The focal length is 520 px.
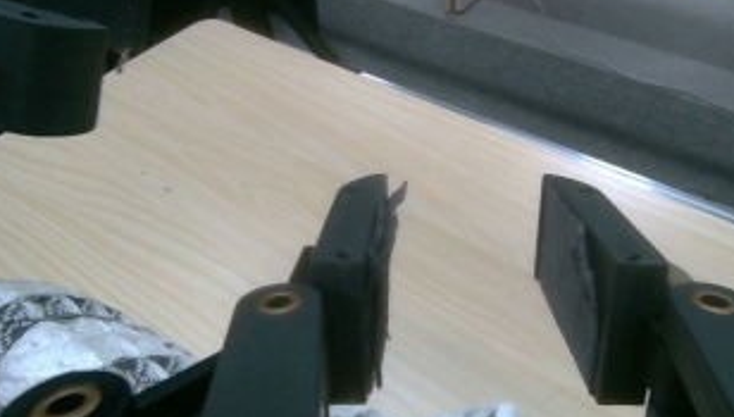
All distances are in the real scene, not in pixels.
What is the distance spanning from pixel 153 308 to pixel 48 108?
283 millimetres

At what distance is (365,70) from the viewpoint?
155.7cm

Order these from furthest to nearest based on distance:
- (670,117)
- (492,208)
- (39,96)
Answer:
(670,117)
(492,208)
(39,96)

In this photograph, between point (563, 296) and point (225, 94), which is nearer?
point (563, 296)

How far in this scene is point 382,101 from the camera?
0.483 meters

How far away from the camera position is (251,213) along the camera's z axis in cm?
41.2

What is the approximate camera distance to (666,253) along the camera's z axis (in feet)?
1.148

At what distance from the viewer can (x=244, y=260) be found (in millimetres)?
384

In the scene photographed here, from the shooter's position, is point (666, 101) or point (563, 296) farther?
point (666, 101)

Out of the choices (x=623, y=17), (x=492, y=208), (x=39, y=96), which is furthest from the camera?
(x=623, y=17)

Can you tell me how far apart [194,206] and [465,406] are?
0.256 m

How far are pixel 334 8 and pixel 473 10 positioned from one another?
48.3cm

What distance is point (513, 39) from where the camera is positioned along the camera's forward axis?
1583 mm

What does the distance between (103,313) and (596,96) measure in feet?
4.784

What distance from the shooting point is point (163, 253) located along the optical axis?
39.6 cm

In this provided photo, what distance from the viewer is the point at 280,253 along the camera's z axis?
384 millimetres

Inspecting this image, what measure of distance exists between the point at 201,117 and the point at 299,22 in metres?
1.017

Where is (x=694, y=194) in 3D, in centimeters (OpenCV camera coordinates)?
(76.5, -3.2, 114.0)

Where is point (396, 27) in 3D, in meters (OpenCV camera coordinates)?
(0.100, -0.600, 1.684)

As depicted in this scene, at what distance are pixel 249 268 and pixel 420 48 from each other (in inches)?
53.39

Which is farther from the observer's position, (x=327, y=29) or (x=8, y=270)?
(x=327, y=29)

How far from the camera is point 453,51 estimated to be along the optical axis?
1.572 m

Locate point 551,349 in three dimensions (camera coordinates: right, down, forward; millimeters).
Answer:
(115, 87, 317)
